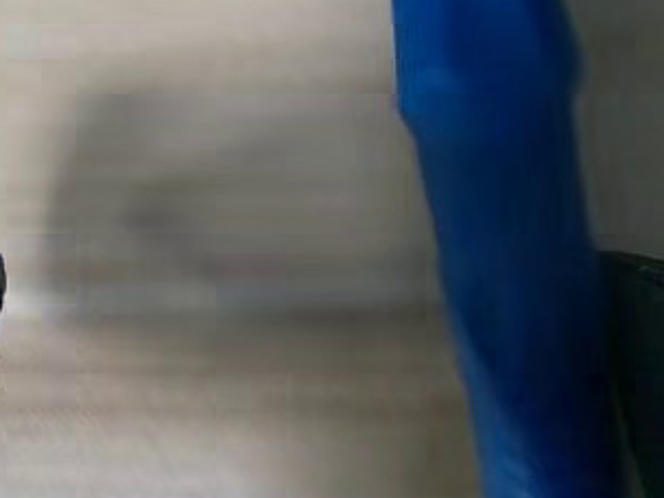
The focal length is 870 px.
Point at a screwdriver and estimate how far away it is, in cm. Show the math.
Pixel: (485, 44)
Edge pixels: (442, 290), (602, 267)
Apparent span = √((602 − 442)² + (290 − 267)²) = 162 px
Actual span ≈ 1.7 cm
Distance from the camera = focal length × actual span / apparent span = 870 × 1.7 / 162 = 9.1 cm
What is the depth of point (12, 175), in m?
0.120
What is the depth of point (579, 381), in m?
0.090
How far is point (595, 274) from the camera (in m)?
0.092
